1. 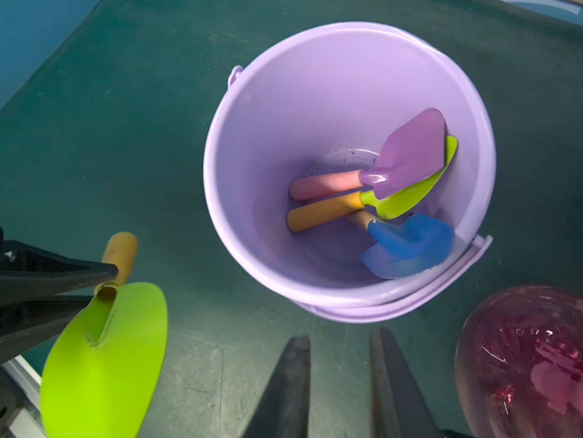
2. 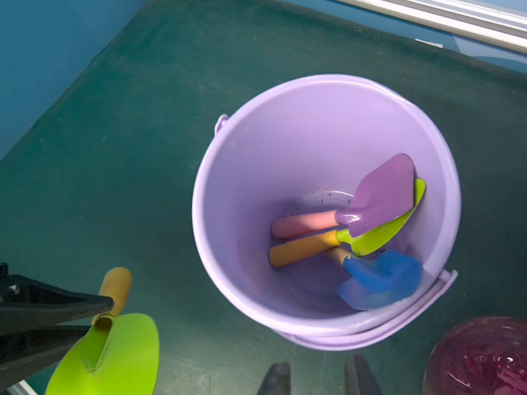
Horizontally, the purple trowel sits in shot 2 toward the right.
